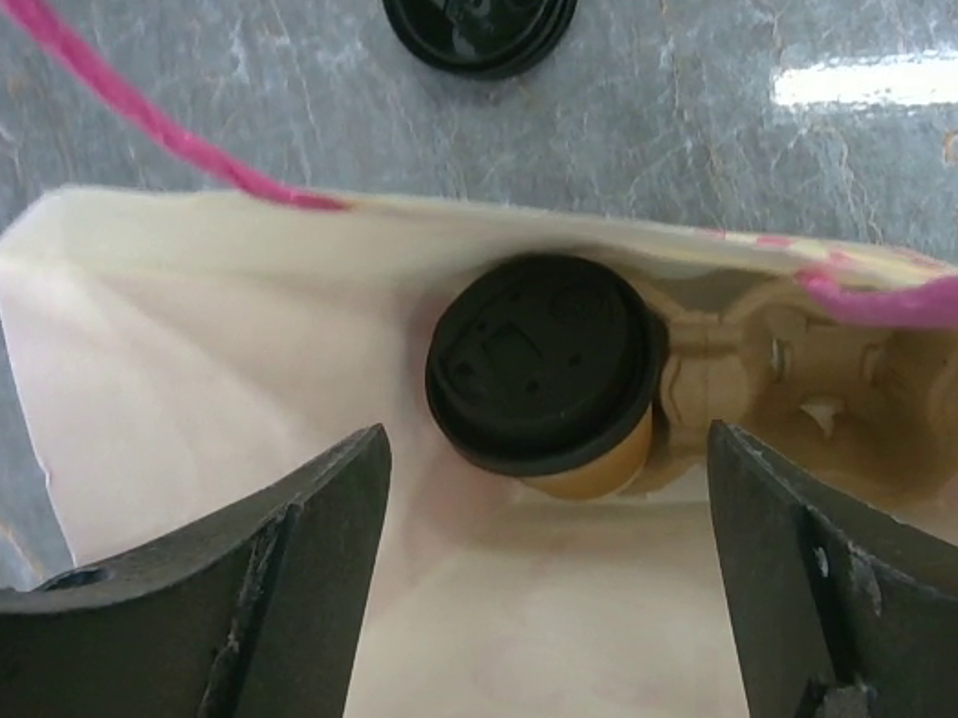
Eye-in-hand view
Q1. What's the distance to the black lid located at x=550, y=348 from the camera position? A rough figure will do. Say it as you would aloud.
A1. Twenty-five centimetres.

